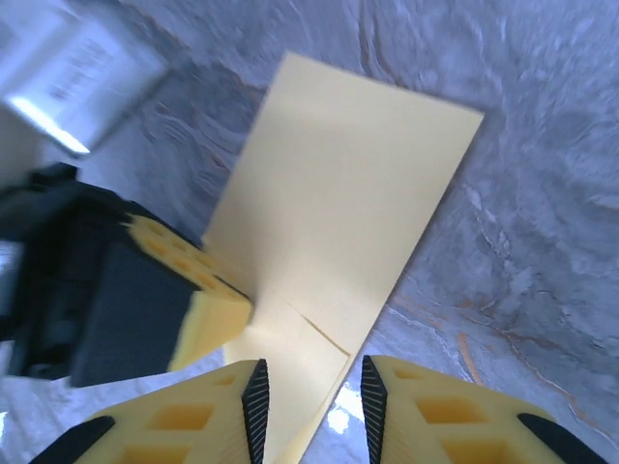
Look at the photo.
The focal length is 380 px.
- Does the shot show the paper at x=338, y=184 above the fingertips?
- yes
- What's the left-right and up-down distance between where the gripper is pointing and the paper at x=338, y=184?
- 0.011 m right / 0.023 m up
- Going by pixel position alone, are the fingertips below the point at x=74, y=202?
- yes
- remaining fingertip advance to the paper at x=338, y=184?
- approximately 0.082 m
